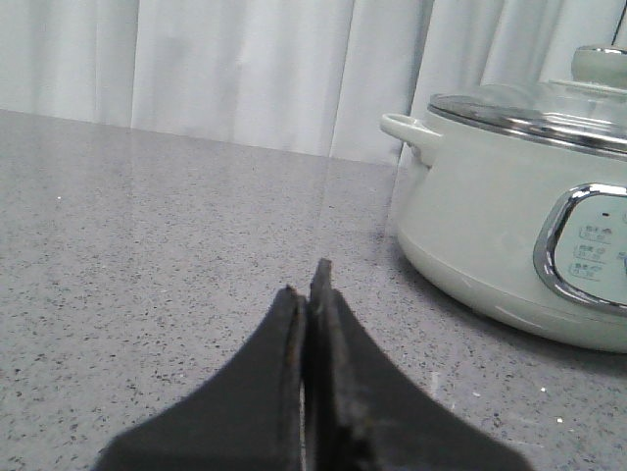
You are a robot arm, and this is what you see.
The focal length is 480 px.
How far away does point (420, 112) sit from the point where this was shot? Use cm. 75.8 cm
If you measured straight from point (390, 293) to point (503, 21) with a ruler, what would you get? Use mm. 541 mm
